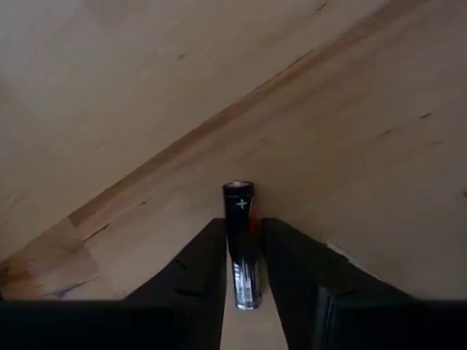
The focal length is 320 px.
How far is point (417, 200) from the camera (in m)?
0.088
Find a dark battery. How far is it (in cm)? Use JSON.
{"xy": [240, 242], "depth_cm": 10.1}
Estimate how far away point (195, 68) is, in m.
0.103
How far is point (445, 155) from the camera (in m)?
0.083
